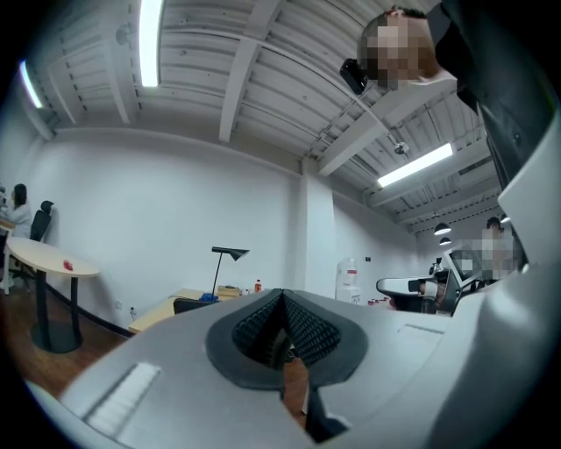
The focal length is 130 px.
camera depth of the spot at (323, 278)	166 centimetres.
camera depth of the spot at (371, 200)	299 centimetres.
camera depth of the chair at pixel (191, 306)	31 centimetres.
